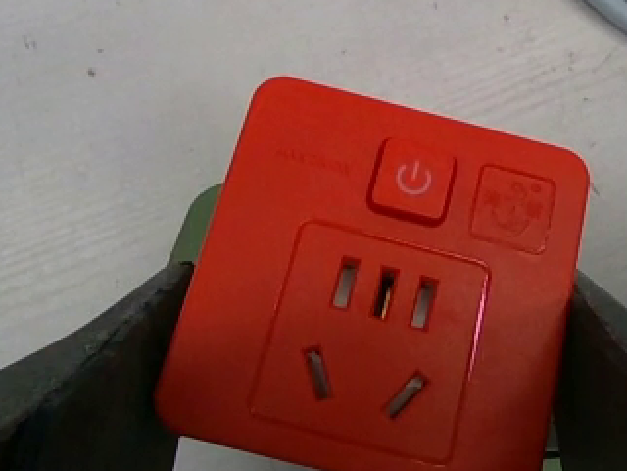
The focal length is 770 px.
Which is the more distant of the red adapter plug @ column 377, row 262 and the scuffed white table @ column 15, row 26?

scuffed white table

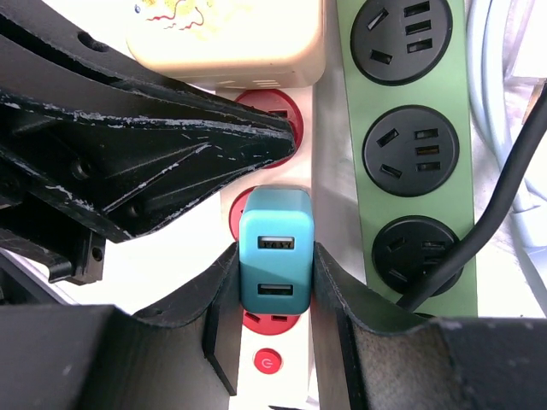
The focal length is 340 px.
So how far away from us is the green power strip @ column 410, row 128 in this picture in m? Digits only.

0.135

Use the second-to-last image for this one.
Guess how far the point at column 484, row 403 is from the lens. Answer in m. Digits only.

0.116

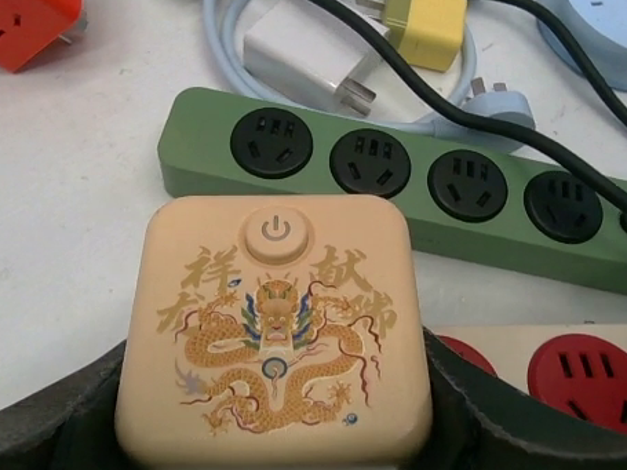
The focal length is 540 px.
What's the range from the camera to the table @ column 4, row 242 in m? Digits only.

0.234

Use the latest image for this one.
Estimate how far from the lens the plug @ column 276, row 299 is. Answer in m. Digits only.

0.103

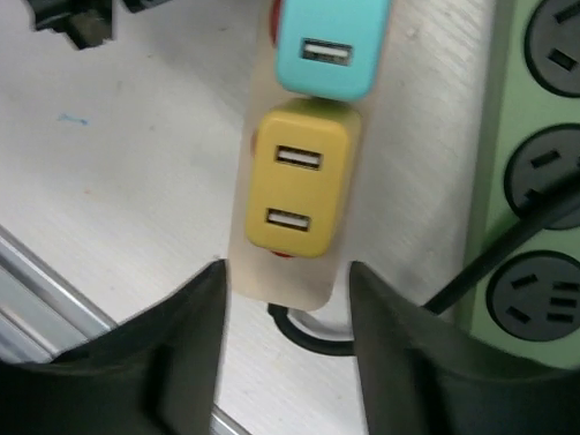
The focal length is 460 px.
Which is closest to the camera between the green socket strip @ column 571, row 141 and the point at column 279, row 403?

green socket strip @ column 571, row 141

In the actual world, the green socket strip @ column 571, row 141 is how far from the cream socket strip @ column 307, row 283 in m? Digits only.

0.106

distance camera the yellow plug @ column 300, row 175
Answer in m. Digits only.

0.120

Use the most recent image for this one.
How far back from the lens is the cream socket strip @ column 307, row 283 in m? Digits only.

0.183

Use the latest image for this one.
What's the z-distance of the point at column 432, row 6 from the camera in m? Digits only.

0.170

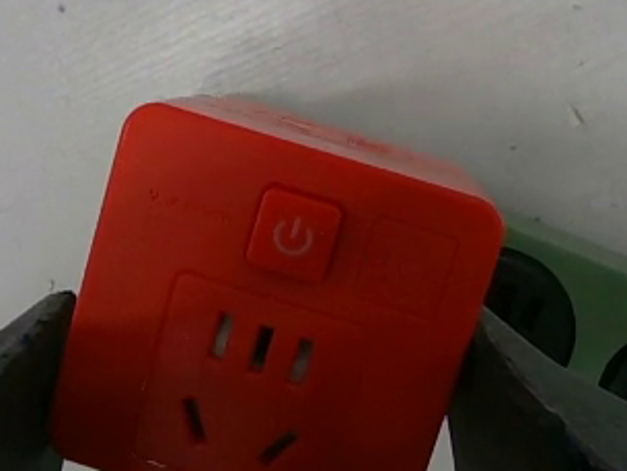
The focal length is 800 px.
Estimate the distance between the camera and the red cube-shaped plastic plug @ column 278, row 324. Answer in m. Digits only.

0.119

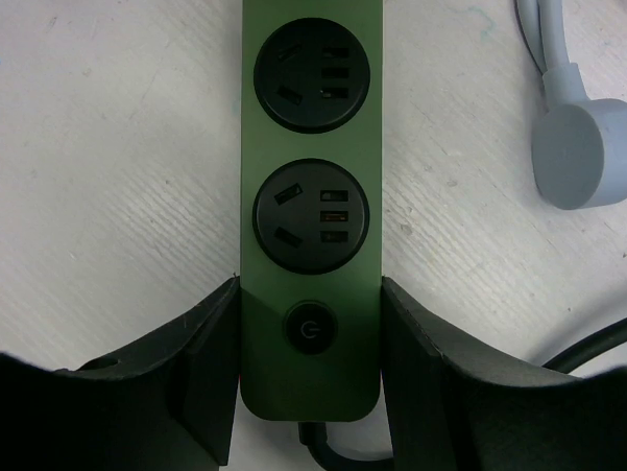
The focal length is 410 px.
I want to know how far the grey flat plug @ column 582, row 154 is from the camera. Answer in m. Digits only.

0.131

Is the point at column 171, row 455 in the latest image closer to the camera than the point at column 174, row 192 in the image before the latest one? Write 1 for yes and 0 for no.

1

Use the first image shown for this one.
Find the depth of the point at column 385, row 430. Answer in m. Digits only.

0.116

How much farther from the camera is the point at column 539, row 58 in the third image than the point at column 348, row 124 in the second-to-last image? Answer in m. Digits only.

0.103

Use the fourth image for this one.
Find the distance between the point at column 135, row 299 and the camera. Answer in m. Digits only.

0.244

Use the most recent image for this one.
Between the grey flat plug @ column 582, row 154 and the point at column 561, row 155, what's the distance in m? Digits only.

0.010

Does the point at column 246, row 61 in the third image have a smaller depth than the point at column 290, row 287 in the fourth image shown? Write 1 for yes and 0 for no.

0

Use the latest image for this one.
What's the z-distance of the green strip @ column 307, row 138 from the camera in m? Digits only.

0.128

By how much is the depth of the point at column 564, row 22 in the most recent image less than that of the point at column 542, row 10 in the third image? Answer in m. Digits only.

0.150

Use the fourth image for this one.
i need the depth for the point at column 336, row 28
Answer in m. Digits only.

0.113

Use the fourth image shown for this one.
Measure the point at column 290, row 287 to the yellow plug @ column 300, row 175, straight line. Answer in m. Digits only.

0.076

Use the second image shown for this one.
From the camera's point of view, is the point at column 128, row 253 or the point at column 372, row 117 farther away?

point at column 128, row 253

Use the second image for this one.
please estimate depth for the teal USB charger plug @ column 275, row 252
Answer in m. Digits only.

0.119

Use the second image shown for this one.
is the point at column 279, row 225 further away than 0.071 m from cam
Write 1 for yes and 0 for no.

1

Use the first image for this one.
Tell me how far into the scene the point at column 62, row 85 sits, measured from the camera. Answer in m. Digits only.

0.214

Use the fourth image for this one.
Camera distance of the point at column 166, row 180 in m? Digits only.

0.218

